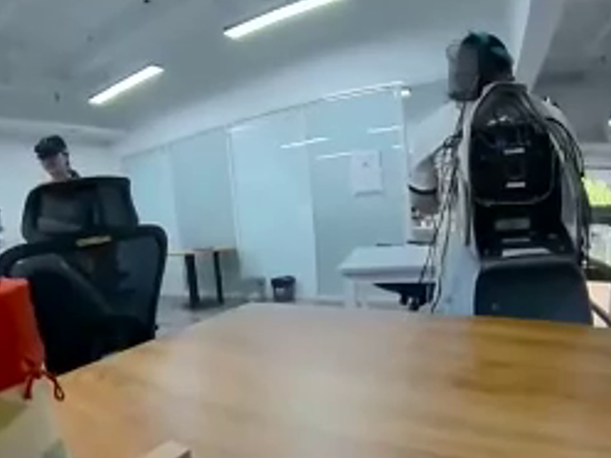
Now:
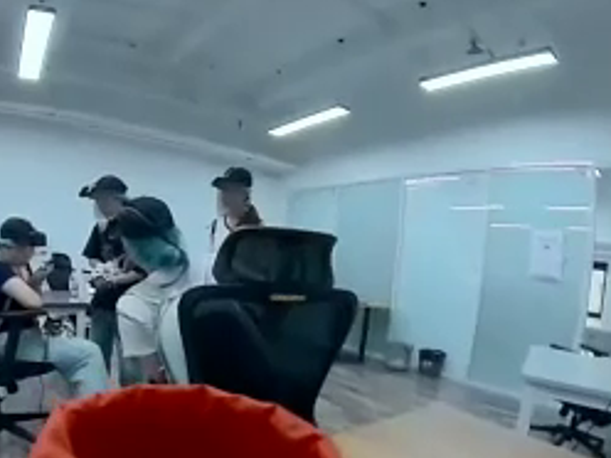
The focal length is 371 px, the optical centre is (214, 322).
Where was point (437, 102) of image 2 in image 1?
[245, 47]
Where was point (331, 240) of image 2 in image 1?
[126, 181]
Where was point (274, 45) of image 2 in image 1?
[80, 13]
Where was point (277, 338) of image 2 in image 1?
[105, 286]
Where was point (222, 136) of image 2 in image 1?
[41, 112]
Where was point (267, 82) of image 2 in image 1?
[79, 51]
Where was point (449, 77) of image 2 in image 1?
[251, 23]
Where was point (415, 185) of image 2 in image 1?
[238, 131]
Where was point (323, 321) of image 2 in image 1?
[139, 258]
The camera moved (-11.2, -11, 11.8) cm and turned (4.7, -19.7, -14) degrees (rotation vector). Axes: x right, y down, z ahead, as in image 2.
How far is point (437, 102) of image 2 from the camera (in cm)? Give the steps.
Same point in image 1: (245, 47)
Lens distortion: too large to triangulate
Estimated depth ~ 368.4 cm
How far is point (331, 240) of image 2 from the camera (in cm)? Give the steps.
Same point in image 1: (126, 181)
Lens distortion: too large to triangulate
Estimated depth ~ 97.0 cm
